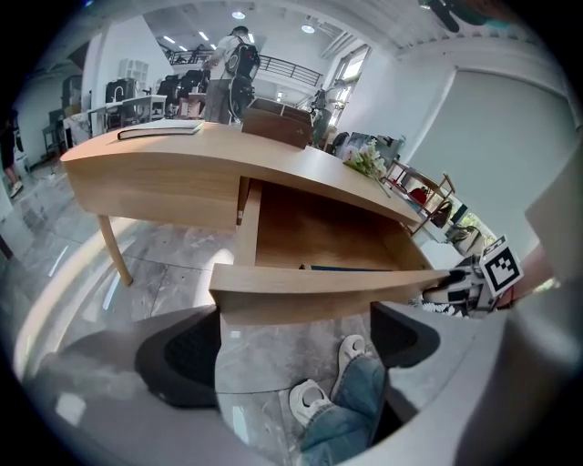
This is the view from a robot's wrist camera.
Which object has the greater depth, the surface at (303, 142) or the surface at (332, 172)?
The surface at (303, 142).
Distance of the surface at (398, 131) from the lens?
1.297 m.
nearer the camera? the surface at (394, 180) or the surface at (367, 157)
The surface at (367, 157).
